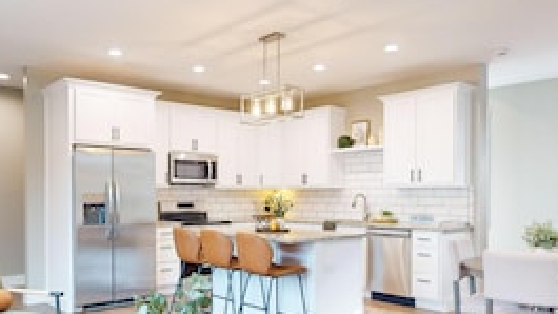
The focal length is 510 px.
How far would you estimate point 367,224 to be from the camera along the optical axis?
638 centimetres

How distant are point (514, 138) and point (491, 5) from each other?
3.44 meters

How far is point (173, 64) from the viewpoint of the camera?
5.66 m

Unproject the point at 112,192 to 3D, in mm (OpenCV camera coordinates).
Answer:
(-1838, 417, 5677)

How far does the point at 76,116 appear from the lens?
5.52m

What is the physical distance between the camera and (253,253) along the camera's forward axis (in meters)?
4.05

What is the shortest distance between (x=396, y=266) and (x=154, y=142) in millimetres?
3248

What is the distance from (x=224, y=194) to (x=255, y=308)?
2887 millimetres

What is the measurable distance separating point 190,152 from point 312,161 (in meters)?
1.67

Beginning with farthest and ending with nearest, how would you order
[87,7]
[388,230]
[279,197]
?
[388,230], [279,197], [87,7]

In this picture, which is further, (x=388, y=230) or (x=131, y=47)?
(x=388, y=230)

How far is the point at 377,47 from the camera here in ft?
16.5

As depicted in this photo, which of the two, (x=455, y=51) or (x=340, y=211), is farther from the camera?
(x=340, y=211)

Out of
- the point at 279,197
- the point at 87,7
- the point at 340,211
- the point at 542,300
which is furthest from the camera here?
the point at 340,211

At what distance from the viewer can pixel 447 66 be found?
5.84 meters

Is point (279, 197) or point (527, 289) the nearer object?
point (527, 289)

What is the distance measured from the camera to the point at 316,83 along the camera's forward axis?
21.9ft

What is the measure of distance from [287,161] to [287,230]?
2.76 m

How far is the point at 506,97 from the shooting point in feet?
22.9

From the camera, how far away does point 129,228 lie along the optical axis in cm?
577

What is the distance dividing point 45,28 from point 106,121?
1.45 m

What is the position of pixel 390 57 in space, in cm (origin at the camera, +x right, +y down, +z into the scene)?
(117, -101, 544)

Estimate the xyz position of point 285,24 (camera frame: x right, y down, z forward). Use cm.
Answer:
(6, -108, 434)
